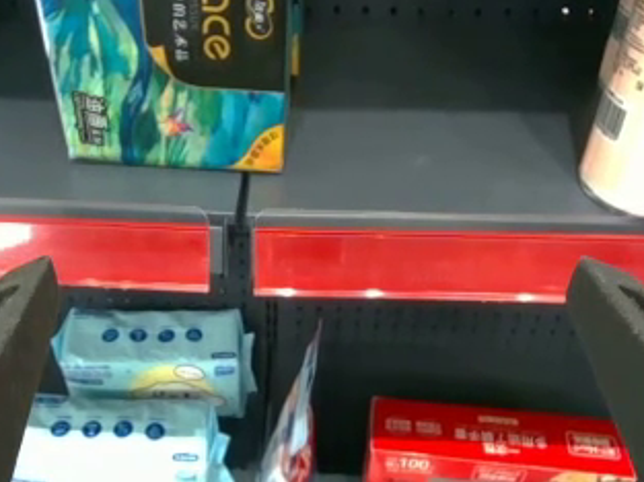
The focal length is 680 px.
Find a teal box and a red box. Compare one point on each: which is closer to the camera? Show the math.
Teal box: at (169, 15), depth ≈ 36.4 cm
Red box: at (503, 472), depth ≈ 62.5 cm
Compare the depths: 36.4 < 62.5
Closer to the camera: teal box
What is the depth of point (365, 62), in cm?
55.2
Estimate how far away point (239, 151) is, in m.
0.42
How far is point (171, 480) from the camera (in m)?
0.64
